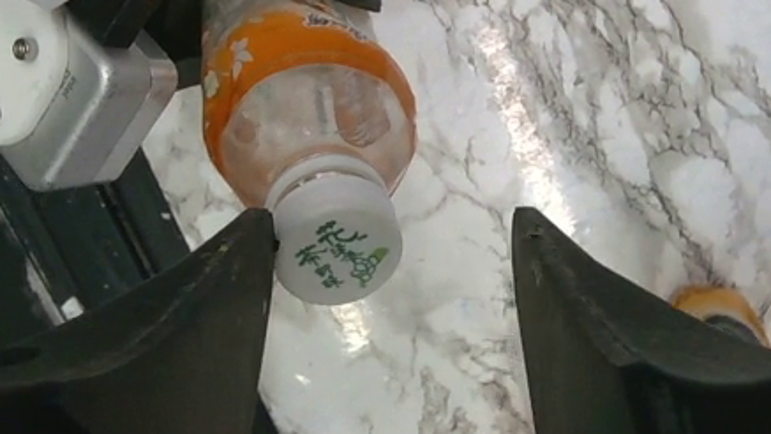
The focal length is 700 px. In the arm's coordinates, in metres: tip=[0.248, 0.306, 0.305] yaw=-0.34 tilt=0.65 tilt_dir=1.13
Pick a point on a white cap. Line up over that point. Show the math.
White cap: at (337, 223)
Spot straight below the gripper: (391, 194)
Offset right in the picture ≈ -0.013 m
Offset up in the picture ≈ -0.003 m
Picture right, in the arm's axes = (cos(yaw), sin(yaw)) = (cos(-0.34), sin(-0.34)) = (0.943, -0.333)
Picture up, in the arm's axes = (-sin(yaw), cos(yaw)) = (0.333, 0.943)
Move = offset right × picture right + offset up × picture up = -0.013 × (0.943, -0.333) + (-0.003) × (0.333, 0.943) = (-0.013, 0.002) m
Target = tip + move = (0.248, 0.306) + (-0.013, 0.002) = (0.235, 0.308) m
Distance to move = √((-0.013)² + 0.002²) = 0.013 m
Lined up already (within 0.02 m)? 0.013 < 0.02, so yes
